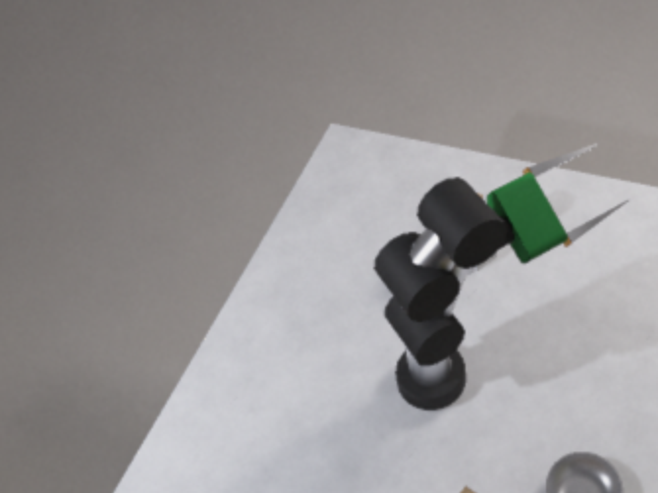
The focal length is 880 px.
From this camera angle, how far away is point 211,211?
2.65 m

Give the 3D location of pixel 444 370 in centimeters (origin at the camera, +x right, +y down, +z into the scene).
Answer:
(17.1, 18.1, 128.7)

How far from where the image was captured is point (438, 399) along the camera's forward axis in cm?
129.3

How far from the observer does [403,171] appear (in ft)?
5.37

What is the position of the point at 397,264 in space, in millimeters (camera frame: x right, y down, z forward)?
(90, 23, 1131)

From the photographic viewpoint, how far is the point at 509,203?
116.1cm

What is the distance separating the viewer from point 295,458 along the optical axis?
131.1 cm

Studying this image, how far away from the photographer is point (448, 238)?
1.08m

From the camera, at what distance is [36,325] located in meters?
2.49

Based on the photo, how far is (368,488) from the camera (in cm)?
126.2

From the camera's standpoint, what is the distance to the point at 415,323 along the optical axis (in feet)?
3.91

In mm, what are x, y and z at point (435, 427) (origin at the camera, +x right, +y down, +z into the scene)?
(158, 267, 1302)
